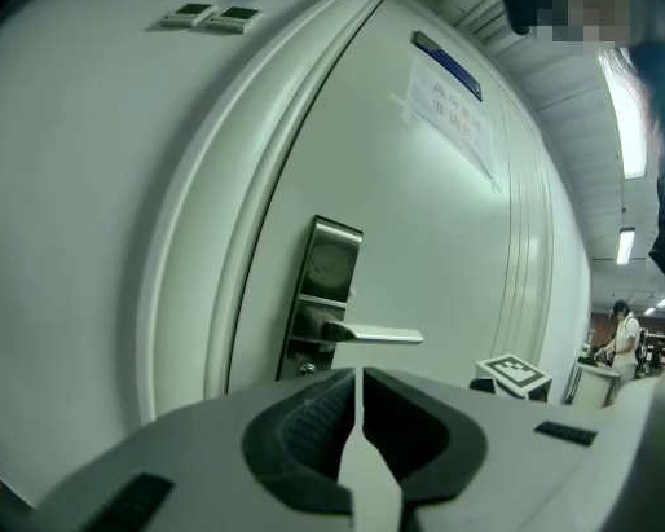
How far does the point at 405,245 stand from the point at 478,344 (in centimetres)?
31.4

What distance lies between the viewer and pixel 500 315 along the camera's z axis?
391 millimetres

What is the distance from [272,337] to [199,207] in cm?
17.2

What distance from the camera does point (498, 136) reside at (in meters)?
0.426

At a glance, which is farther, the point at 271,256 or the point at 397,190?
the point at 397,190

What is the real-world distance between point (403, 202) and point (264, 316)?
0.867ft

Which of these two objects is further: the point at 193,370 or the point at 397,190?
the point at 397,190

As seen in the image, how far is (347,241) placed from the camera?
25.7cm

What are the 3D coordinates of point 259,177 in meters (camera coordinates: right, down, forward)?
(-0.092, -0.109, 0.229)

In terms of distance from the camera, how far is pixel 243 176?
0.715 ft

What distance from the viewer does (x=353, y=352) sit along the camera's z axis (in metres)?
0.265

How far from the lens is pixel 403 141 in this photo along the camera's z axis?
0.300 metres

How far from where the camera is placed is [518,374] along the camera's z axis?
0.132 meters

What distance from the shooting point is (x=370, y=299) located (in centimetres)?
27.6

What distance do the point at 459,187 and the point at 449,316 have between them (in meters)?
0.271

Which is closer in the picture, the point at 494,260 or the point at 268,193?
the point at 268,193

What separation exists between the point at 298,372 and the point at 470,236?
408 millimetres

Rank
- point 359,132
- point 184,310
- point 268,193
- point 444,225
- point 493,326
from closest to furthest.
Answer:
point 184,310 → point 268,193 → point 359,132 → point 444,225 → point 493,326

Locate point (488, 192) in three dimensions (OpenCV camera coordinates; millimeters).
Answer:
(380, -190, 381)

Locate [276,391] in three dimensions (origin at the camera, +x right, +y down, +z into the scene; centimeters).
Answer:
(-2.6, 5.4, 7.5)

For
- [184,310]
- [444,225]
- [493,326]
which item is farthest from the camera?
[493,326]

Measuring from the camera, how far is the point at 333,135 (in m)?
0.262

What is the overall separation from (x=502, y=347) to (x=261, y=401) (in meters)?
0.621
